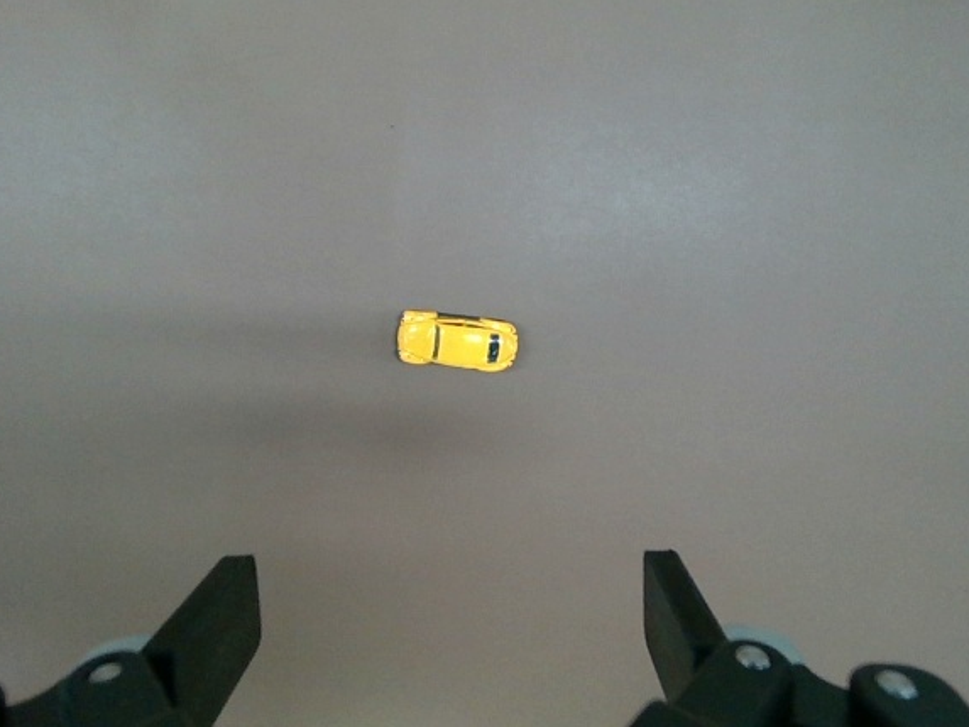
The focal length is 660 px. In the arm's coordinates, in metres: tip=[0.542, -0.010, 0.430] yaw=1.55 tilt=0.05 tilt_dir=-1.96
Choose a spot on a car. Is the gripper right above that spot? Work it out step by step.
Car: at (467, 342)
Spot straight below the gripper: (499, 347)
Error right in the image: about -0.027 m
Error up in the image: about 0.005 m
Image right, in the arm's axes = (cos(yaw), sin(yaw)) = (cos(1.55), sin(1.55)) = (0.021, 1.000)
Image up, in the arm's axes = (-sin(yaw), cos(yaw)) = (-1.000, 0.021)
Move = error right * image right + error up * image up = -0.027 * (0.021, 1.000) + 0.005 * (-1.000, 0.021) = (-0.006, -0.027) m
Target = tip + move = (0.542, -0.010) + (-0.006, -0.027) = (0.536, -0.037) m
Length of the move = sqrt((-0.006)^2 + (-0.027)^2) = 0.028 m
Lined up (within 0.02 m)? 0.028 >= 0.02, so no
